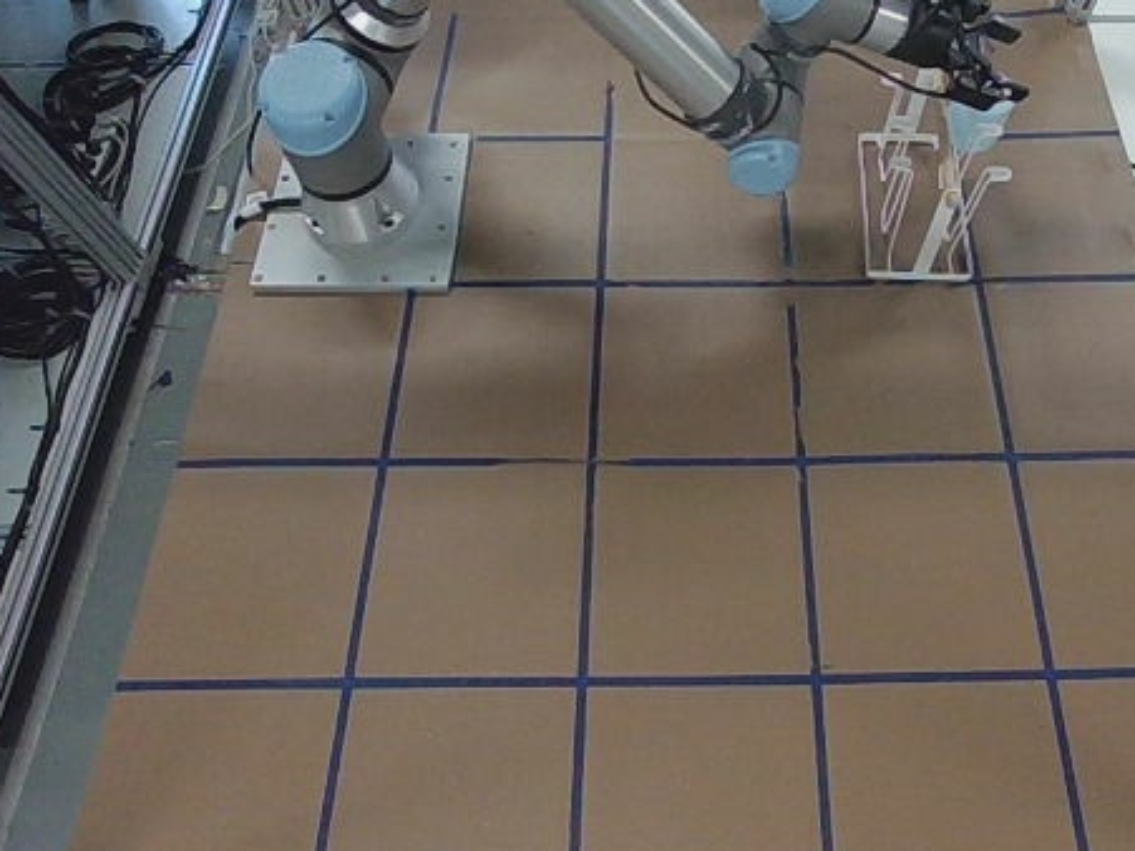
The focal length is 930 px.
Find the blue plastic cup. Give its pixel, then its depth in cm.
(970, 129), 113.6 cm
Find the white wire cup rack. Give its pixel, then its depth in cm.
(919, 195), 123.7 cm
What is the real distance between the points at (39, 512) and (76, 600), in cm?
20.0
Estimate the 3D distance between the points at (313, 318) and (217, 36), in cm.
155.0
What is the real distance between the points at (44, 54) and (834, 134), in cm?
209.2
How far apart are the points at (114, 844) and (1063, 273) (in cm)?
119.7
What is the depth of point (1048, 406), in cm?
108.9
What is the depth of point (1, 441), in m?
1.782
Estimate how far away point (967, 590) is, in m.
0.986
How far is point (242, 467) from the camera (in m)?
1.061
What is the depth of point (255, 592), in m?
0.991
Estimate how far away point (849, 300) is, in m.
1.164
